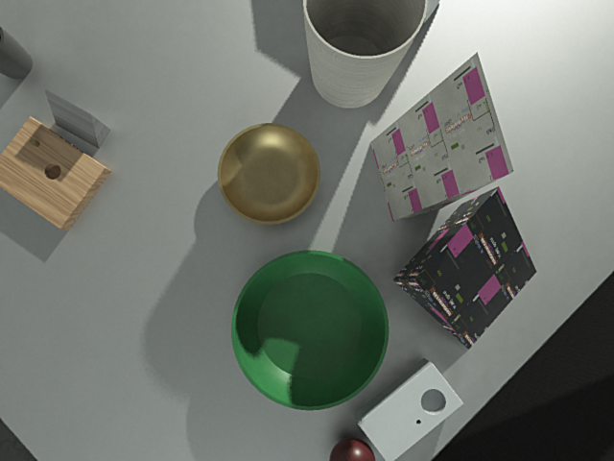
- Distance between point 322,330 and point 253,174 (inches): 7
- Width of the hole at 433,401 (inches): 1
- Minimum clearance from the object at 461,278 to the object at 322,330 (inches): 1
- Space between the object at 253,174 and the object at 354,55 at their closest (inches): 2
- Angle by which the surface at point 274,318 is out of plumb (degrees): 90
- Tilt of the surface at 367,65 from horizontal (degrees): 88
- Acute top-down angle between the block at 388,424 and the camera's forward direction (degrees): 48
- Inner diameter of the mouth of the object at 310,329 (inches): 5
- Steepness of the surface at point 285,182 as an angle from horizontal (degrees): 0
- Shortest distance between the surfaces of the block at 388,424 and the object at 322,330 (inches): 1
